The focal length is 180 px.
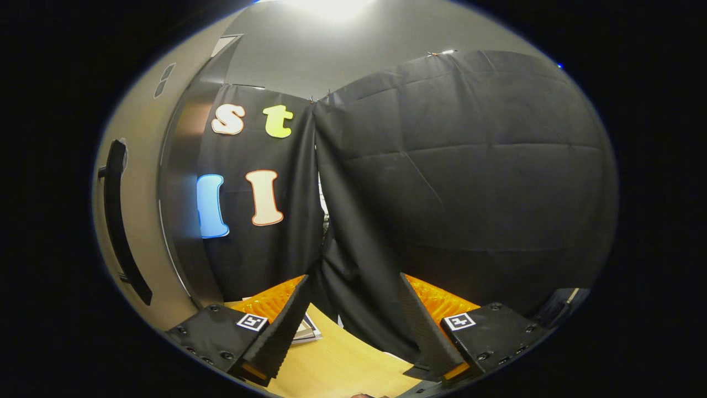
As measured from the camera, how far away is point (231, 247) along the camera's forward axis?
0.667 meters

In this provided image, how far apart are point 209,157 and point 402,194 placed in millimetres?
884

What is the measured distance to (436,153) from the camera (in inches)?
20.88

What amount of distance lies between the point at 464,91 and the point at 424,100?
17.3 centimetres

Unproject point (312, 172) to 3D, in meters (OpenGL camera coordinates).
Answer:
(-0.261, 0.216, -1.044)

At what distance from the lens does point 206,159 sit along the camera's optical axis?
0.578m

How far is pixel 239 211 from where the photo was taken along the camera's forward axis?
0.724 metres

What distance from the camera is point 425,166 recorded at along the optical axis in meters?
0.564

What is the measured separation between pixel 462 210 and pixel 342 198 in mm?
571

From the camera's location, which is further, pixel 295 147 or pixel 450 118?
pixel 295 147

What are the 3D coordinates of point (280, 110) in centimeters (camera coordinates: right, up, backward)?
(-47.9, 67.4, -91.8)

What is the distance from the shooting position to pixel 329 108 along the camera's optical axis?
0.950m

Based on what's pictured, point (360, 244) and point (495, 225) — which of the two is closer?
point (495, 225)

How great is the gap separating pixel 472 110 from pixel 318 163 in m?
0.871

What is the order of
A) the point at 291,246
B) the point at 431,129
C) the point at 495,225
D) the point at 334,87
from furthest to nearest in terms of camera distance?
1. the point at 334,87
2. the point at 291,246
3. the point at 431,129
4. the point at 495,225

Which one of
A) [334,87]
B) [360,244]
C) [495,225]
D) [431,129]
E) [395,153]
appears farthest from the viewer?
[334,87]

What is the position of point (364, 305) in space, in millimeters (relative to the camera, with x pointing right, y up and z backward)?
(61, -706, -899)

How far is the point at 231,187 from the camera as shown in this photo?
2.276 feet

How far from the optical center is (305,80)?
1108 millimetres

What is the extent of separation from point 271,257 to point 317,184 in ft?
1.829

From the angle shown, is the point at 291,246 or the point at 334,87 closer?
the point at 291,246

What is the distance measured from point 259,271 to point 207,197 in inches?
19.79

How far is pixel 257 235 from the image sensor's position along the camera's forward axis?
2.579 ft
